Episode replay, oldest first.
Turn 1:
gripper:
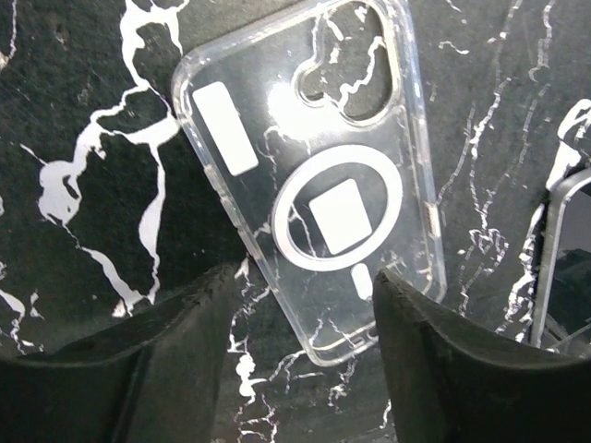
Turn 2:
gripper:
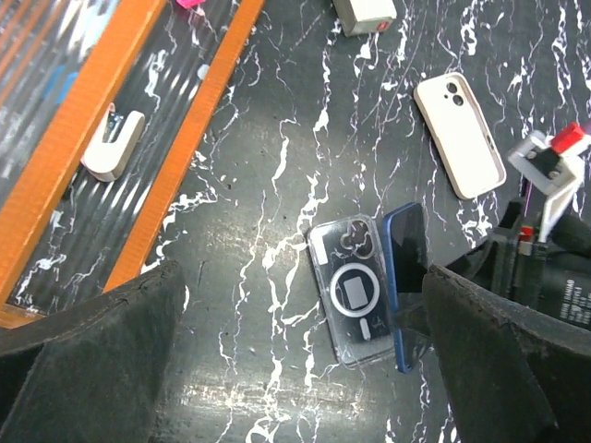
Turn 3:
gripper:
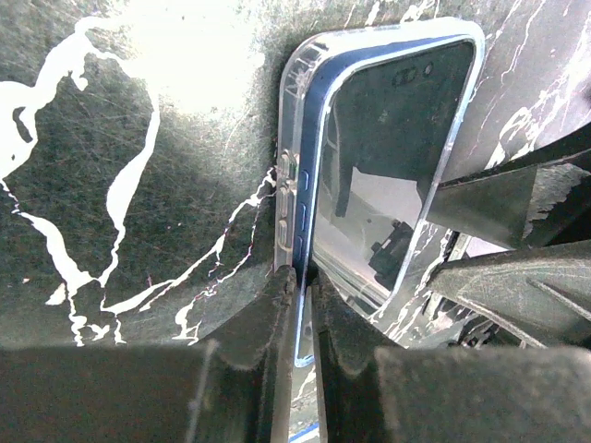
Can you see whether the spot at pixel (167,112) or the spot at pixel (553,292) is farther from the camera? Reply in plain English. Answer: Measured from the camera, the farther of the spot at pixel (167,112) and the spot at pixel (553,292) is the spot at pixel (553,292).
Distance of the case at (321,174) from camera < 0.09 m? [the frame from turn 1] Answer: no
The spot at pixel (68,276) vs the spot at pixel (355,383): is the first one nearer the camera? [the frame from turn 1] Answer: yes
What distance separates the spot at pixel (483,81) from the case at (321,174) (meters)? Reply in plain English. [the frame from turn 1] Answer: The spot at pixel (483,81) and the case at (321,174) sit about 0.075 m from each other.
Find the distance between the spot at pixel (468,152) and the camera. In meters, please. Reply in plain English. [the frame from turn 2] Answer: The depth of the spot at pixel (468,152) is 0.481 m.
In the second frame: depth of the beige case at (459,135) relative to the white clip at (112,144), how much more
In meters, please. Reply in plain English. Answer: Along the viewing axis, the beige case at (459,135) lies beyond the white clip at (112,144) by 0.145 m.
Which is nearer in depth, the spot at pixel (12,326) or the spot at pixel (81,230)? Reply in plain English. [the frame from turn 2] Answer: Out of the spot at pixel (12,326) and the spot at pixel (81,230), closest to the camera is the spot at pixel (12,326).
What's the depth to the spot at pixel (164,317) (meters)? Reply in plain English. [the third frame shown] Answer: The estimated depth of the spot at pixel (164,317) from the camera is 0.141 m.
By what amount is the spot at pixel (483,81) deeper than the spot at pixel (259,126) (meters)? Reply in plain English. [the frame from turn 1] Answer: The difference in camera distance, the spot at pixel (483,81) minus the spot at pixel (259,126), is 0.022 m.
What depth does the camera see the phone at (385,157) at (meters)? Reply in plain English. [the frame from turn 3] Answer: The depth at the phone at (385,157) is 0.133 m.
